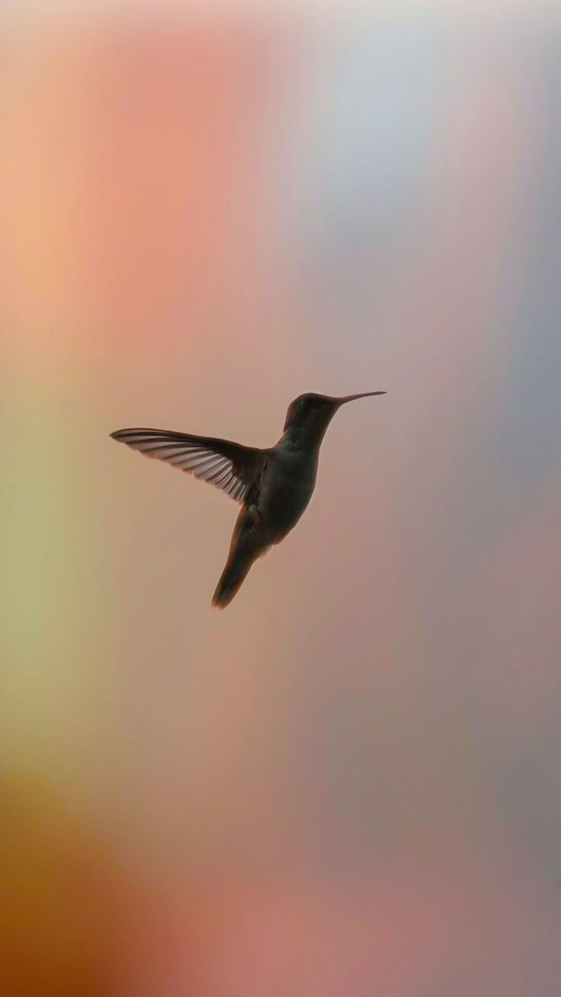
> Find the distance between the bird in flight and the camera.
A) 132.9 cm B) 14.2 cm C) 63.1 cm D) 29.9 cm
D) 29.9 cm
